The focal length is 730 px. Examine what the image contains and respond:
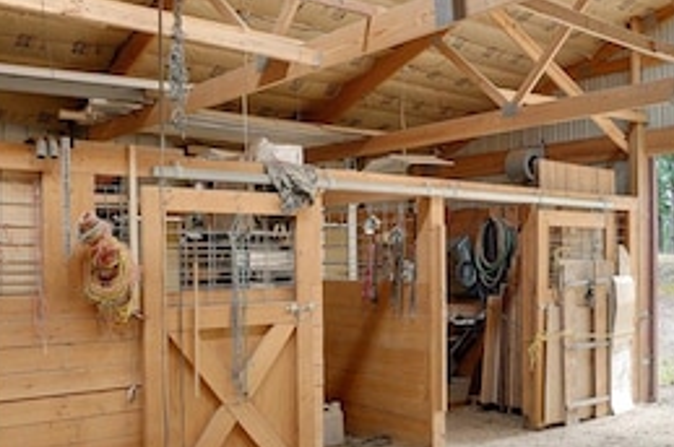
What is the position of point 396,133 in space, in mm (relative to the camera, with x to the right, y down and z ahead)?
(692, -973, 8071)

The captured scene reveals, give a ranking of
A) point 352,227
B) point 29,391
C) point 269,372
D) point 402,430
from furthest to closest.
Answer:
point 352,227 → point 402,430 → point 269,372 → point 29,391

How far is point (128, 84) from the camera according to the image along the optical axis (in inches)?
222

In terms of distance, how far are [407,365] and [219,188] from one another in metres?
2.48

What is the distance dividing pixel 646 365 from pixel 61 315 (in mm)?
6214

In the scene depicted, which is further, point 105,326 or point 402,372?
point 402,372

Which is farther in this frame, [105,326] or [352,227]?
[352,227]

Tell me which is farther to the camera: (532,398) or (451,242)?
(451,242)

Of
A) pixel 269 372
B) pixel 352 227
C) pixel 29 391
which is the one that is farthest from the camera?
pixel 352 227

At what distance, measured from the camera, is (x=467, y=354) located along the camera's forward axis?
26.9 ft

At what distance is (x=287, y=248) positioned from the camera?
17.1ft

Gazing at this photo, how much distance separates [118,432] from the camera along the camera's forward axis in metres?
4.46

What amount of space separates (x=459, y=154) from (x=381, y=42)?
559cm

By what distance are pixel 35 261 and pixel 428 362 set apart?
3.25 m

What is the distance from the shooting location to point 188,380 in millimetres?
4727

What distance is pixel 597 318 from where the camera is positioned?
23.6 feet

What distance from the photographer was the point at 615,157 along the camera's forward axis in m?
8.26

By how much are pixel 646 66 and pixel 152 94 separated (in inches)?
212

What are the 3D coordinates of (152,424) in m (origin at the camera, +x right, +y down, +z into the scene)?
(-1.10, 1.24, 4.51)

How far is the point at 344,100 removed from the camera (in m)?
8.40

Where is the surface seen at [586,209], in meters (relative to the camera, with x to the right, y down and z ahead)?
(2.58, -0.14, 7.30)

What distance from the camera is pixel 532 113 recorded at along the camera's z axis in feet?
21.0

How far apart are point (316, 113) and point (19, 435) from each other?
5553 mm
